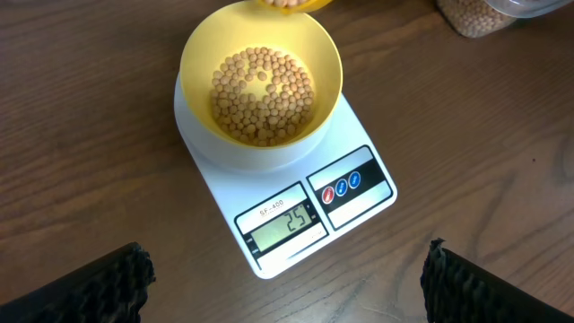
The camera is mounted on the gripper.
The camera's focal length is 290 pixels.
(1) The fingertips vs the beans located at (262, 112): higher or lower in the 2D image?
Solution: Lower
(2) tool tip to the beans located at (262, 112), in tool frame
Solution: Left 2.2 centimeters; up 0.2 centimeters; forward 16.5 centimeters
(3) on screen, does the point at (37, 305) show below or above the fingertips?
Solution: Below
